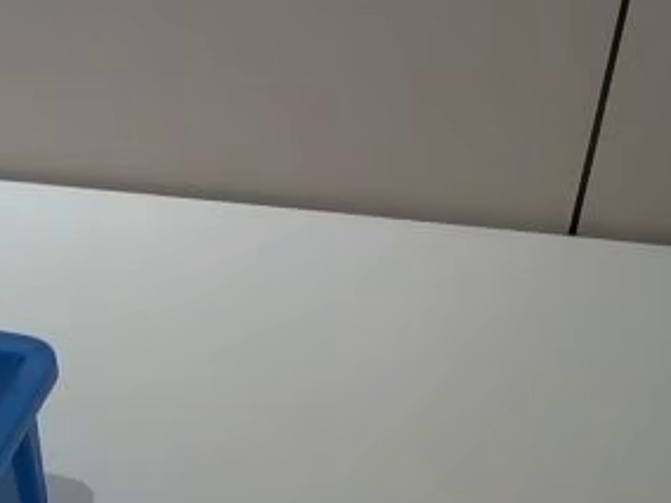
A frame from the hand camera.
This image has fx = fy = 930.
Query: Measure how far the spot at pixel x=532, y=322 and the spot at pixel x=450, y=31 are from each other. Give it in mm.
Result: 159 millimetres.
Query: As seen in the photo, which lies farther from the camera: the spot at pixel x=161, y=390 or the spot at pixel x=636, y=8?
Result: The spot at pixel x=636, y=8.
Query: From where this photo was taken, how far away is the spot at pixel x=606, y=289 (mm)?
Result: 491 millimetres.
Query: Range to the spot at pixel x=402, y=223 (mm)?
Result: 538 millimetres.
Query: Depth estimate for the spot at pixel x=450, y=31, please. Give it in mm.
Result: 500 millimetres.
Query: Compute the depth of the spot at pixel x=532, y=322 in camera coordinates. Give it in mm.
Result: 462 millimetres.
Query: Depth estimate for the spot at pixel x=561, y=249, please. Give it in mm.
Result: 522 millimetres.
